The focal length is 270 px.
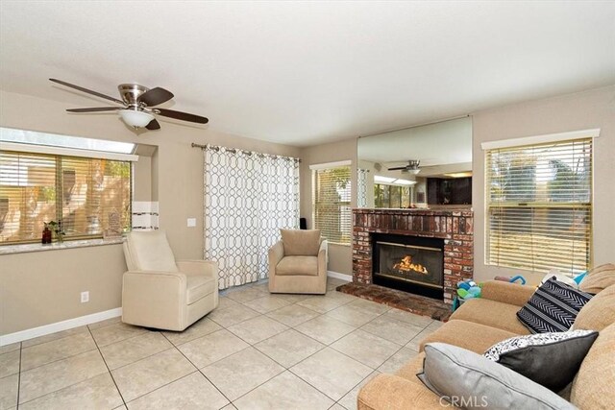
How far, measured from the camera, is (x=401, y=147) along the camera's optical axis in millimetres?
4129

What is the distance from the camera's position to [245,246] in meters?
4.55

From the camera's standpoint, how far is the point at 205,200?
4094 millimetres

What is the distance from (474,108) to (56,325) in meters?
5.29

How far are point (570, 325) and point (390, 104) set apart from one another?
249 centimetres

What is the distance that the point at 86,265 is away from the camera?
3.21 meters

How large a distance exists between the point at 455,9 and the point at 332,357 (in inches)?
106

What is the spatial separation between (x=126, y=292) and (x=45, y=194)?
1.52 metres

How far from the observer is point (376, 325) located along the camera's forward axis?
9.97 ft

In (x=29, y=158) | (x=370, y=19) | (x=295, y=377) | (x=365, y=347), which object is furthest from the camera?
(x=29, y=158)

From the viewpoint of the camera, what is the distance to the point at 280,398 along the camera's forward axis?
190 centimetres

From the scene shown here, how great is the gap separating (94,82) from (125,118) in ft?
1.71

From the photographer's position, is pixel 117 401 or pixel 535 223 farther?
pixel 535 223

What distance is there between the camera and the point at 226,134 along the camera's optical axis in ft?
14.6

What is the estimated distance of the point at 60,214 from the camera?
3.29 m

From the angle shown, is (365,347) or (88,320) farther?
(88,320)

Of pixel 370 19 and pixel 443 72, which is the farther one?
pixel 443 72

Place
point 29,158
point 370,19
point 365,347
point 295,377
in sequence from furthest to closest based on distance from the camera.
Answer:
point 29,158 > point 365,347 > point 295,377 > point 370,19

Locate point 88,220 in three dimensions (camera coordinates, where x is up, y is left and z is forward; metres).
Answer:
(-0.20, 2.78, 3.50)

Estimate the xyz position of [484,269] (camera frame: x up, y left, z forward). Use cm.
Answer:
(-79, -219, 339)

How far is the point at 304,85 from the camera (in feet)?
8.68

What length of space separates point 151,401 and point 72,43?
8.35 ft

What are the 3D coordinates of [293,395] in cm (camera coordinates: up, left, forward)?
(-134, 10, 194)
